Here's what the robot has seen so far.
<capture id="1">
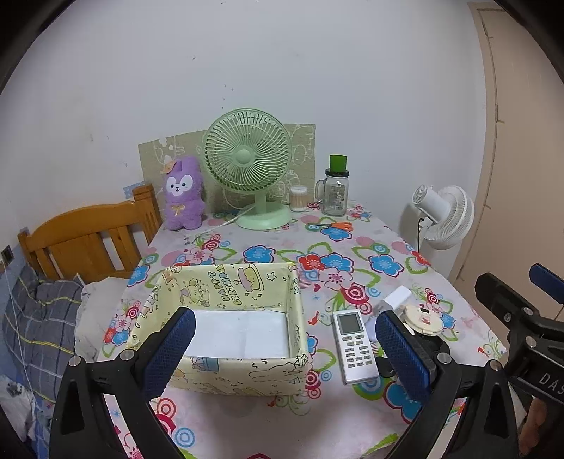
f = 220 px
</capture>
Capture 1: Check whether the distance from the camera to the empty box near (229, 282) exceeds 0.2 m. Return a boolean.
True
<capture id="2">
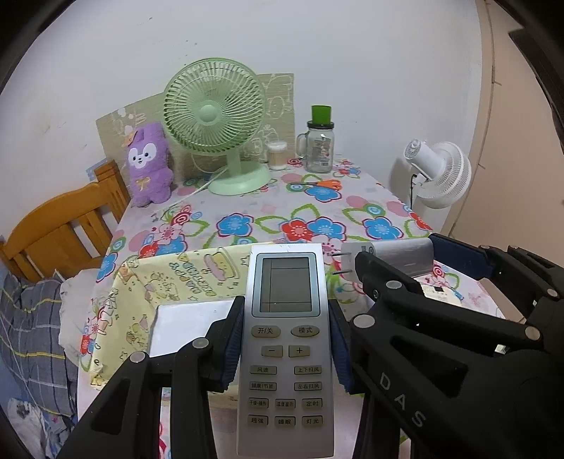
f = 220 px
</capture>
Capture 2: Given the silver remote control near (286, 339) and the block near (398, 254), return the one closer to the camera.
The silver remote control
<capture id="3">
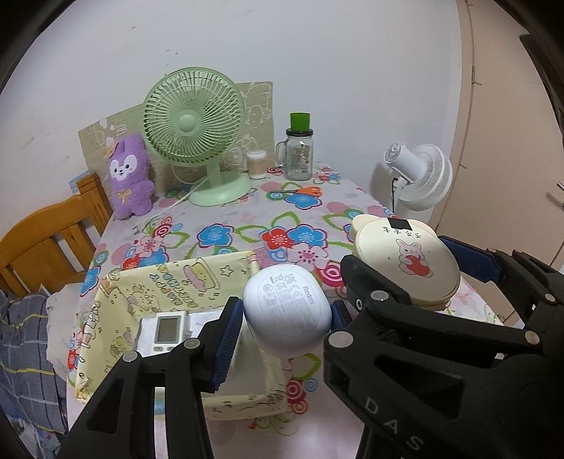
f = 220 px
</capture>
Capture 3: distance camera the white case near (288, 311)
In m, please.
0.105 m
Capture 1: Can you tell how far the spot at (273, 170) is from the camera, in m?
0.489 m
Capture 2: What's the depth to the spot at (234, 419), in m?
0.176 m
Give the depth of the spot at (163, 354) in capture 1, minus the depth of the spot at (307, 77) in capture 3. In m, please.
-0.439 m
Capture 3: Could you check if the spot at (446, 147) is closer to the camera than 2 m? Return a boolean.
True
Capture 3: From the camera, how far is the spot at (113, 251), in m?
0.375 m
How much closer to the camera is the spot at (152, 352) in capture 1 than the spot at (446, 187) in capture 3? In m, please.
0.530 m
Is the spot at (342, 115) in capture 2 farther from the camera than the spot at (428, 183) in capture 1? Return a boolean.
False
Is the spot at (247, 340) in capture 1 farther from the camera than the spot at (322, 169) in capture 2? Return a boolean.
False
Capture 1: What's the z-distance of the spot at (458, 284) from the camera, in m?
1.106 m
